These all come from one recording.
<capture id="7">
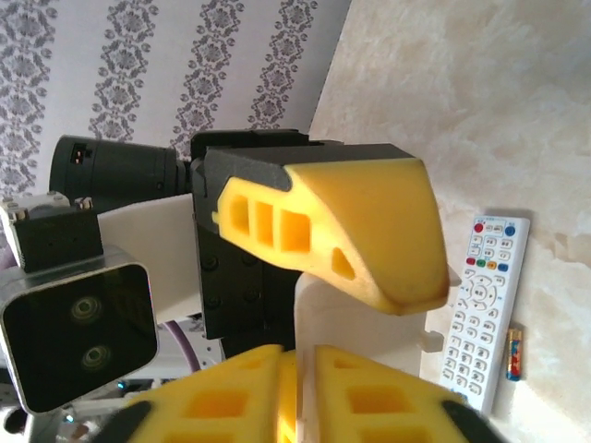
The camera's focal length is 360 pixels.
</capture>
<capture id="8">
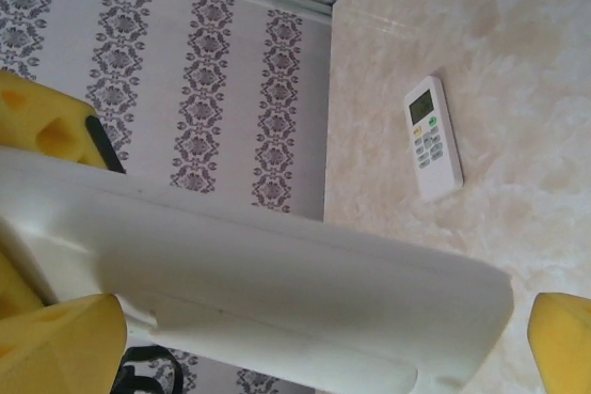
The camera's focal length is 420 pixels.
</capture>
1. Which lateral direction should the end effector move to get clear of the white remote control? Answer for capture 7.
left
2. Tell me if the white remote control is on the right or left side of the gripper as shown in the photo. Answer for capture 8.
right
